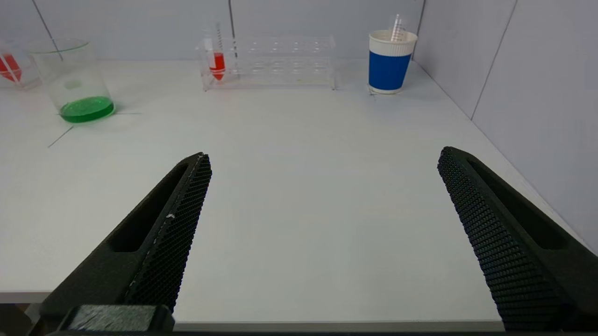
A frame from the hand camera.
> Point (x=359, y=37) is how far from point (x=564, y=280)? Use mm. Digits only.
675
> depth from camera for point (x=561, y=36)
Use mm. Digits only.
300
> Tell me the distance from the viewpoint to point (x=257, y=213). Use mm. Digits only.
307
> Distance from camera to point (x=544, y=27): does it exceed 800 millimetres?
no
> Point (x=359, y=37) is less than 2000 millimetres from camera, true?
yes
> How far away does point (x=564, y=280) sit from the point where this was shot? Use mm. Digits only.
67
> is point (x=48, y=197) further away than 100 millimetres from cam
yes
